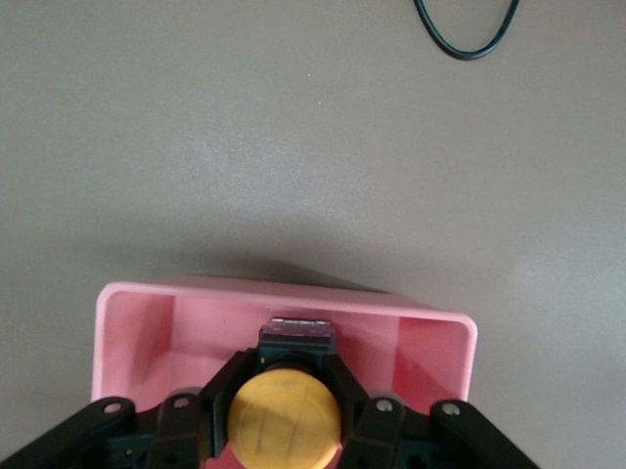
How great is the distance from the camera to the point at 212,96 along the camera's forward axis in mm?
204

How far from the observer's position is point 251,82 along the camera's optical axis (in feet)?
0.672

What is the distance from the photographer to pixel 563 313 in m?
0.227

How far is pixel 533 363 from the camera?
227 millimetres

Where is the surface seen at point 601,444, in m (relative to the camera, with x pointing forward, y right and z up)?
(0.233, 0.177, -0.129)

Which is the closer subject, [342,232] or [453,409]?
[453,409]

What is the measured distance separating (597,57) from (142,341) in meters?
0.291

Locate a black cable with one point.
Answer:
(468, 55)

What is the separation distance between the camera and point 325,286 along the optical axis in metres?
0.213

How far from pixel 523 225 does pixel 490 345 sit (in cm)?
7.4

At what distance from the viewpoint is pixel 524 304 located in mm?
224

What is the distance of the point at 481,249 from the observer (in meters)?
0.220

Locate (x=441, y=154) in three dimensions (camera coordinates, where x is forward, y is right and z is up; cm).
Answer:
(21.6, 7.2, 4.6)

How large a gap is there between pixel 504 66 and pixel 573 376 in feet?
0.626

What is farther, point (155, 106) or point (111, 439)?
point (155, 106)

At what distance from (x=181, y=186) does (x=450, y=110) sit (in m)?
0.156

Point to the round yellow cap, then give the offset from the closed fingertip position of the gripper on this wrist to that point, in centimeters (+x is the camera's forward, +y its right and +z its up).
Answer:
(285,421), offset (-3.9, 0.1, -0.2)

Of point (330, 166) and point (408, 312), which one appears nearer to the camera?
point (408, 312)

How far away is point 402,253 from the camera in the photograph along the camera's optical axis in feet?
0.710
